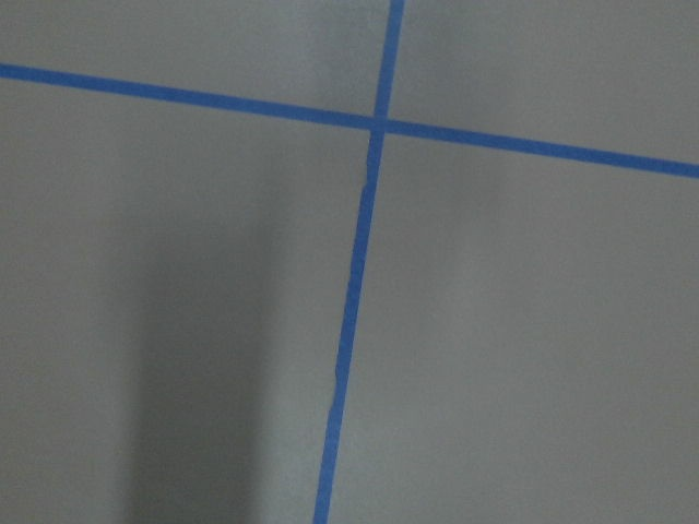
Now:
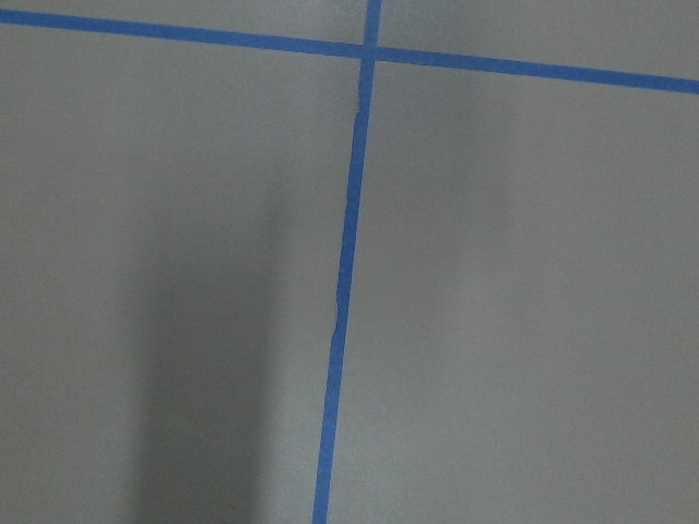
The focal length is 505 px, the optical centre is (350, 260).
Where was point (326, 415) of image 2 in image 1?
[322, 494]
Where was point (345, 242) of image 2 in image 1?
[348, 318]
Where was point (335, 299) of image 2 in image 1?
[336, 376]
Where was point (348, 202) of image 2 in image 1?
[353, 277]
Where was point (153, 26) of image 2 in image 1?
[157, 88]
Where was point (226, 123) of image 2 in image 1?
[230, 192]
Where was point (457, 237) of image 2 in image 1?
[461, 316]
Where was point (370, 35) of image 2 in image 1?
[381, 107]
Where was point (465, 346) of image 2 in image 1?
[466, 427]
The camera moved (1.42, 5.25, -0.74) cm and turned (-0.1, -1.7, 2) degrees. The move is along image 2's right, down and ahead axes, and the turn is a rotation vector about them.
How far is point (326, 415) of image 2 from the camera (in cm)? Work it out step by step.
In image 1: (322, 494)
Lens distortion: small
With the camera's turn undone = (322, 494) rotated by (0.1, 1.7, -2) degrees = (345, 493)
Parallax in y = 493 - 415 = 78 px
Pixels from centre = 493 - 260 = 233 px
Depth = (focal length × move down - pixels from centre × move ahead) / parallax = (505 × 5.25 - 233 × (-0.74)) / 78 = (2651.25 - (-172.42)) / 78 = 2823.67 / 78 = 36.2 cm
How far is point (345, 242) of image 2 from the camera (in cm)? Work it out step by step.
In image 1: (348, 318)
Lens distortion: small
With the camera's turn undone = (348, 318) rotated by (0.1, 1.7, -2) degrees = (365, 317)
Parallax in y = 317 - 242 = 75 px
Pixels from centre = 317 - 260 = 57 px
Depth = (focal length × move down - pixels from centre × move ahead) / parallax = (505 × 5.25 - 57 × (-0.74)) / 75 = (2651.25 - (-42.18)) / 75 = 2693.43 / 75 = 35.9 cm
